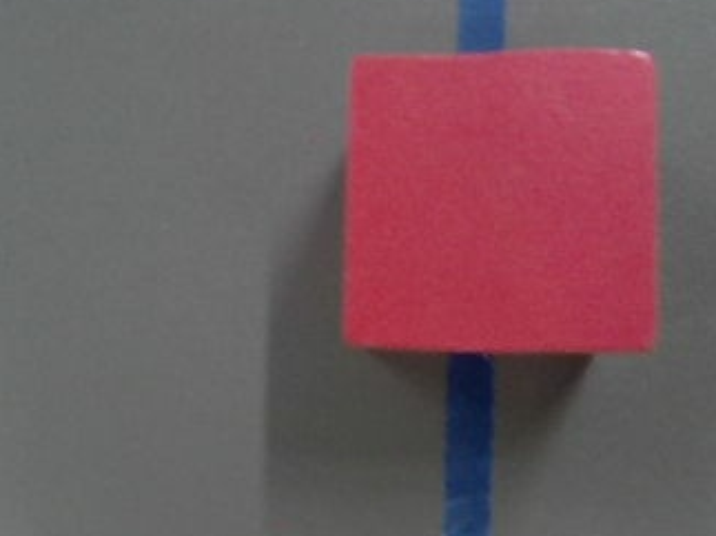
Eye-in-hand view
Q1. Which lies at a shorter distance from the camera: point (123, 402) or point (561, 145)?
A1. Point (561, 145).

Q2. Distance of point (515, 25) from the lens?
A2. Approximately 22.7 cm.

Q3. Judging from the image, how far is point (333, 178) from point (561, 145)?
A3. Approximately 6.2 cm.

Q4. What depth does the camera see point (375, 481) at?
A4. Approximately 22.3 cm.

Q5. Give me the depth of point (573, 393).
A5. Approximately 22.2 cm.

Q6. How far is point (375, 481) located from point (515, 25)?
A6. Approximately 10.3 cm.

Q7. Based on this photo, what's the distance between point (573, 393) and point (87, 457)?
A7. Approximately 10.7 cm.

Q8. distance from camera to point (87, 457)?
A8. Approximately 22.6 cm.

